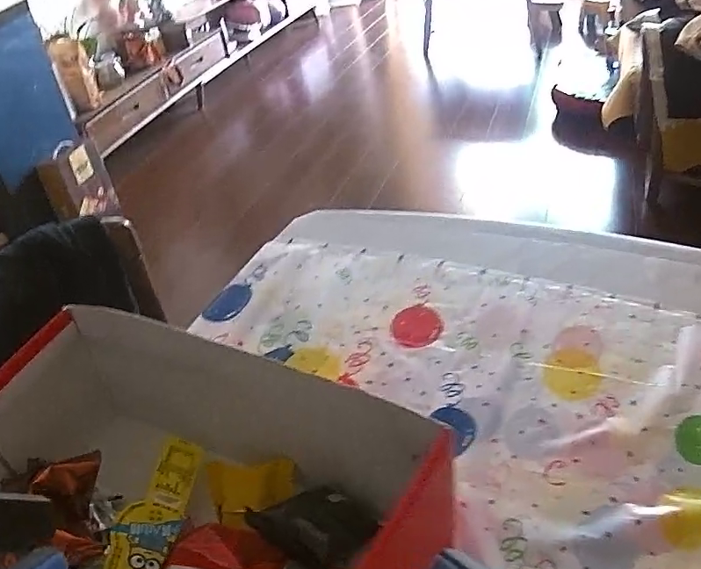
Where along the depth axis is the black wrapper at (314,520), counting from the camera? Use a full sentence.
Looking through the camera, the black wrapper at (314,520) is about 0.33 metres away.
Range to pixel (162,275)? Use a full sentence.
From the viewpoint of this photo, pixel (162,275) is 2.04 metres away.
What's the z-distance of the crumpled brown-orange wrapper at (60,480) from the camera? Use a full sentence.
The image puts the crumpled brown-orange wrapper at (60,480) at a depth of 0.35 metres.
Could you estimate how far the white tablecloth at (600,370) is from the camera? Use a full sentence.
The white tablecloth at (600,370) lies at roughly 0.46 metres from the camera.
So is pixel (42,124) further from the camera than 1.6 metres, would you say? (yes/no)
Yes
